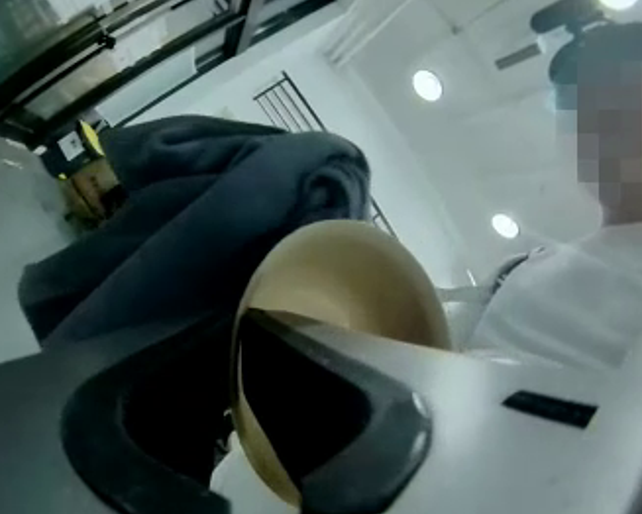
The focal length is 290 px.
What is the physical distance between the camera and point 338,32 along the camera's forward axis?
419.0 centimetres

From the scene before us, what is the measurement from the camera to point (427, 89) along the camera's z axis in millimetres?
4292

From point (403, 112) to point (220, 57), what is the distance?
3442 mm

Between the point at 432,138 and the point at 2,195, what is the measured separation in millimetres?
5798

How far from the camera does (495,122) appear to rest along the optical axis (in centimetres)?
396.0

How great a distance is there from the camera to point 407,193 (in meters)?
5.794

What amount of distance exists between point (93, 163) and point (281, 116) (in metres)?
3.302

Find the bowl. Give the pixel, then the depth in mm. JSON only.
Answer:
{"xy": [358, 283], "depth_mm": 160}

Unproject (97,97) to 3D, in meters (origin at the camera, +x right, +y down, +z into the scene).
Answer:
(-1.849, -1.279, 1.751)

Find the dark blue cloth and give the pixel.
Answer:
(187, 206)

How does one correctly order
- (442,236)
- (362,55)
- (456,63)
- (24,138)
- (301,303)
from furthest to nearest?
(442,236) > (362,55) > (456,63) > (24,138) > (301,303)

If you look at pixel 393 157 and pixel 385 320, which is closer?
pixel 385 320

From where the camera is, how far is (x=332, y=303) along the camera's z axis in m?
0.160

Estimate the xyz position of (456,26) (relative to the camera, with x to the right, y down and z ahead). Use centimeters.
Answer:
(203.0, -284.1, 320.8)

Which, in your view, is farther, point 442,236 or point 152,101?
point 442,236

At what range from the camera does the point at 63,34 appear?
94.7 centimetres

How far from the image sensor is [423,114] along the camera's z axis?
4.785 m

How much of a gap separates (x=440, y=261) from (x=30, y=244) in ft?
22.043

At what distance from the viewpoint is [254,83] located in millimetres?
3840
